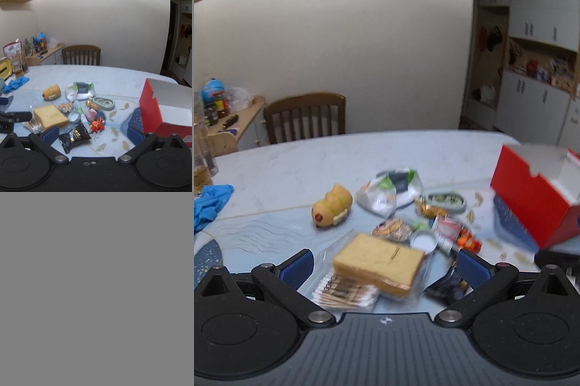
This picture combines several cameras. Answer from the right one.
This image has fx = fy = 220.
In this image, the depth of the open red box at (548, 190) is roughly 30.4 centimetres.
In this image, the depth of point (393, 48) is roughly 108.8 centimetres.
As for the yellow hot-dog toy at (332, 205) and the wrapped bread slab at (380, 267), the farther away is the yellow hot-dog toy.
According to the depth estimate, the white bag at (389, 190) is 38.3 centimetres from the camera.
